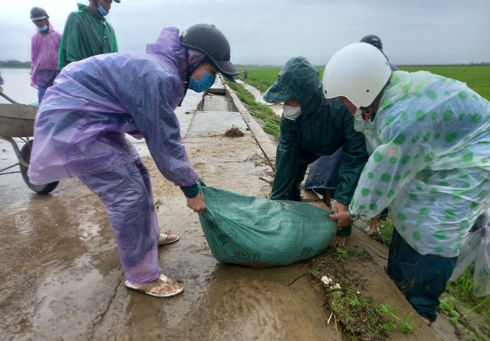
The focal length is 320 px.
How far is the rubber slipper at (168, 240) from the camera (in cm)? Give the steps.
Opposite edges: (157, 239), (179, 239)
Actual size parallel to the image plane ~ 15.6 cm
Size in pixels = 179 - 157 = 22 px
Depth = focal length * actual size / size in pixels = 320 * 15.6 / 22 = 226.9 cm
